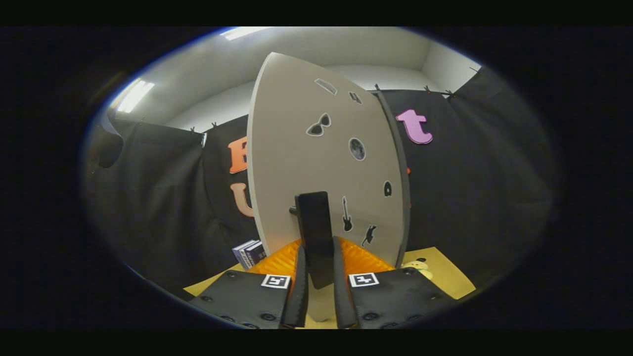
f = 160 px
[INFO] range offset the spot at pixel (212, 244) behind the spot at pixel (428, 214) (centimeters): 26.5
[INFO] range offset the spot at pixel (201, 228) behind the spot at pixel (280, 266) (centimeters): 98.3
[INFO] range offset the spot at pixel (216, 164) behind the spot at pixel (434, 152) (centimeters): 39.1
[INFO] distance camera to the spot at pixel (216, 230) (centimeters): 112.2
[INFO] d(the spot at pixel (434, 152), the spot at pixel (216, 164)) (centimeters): 163.1
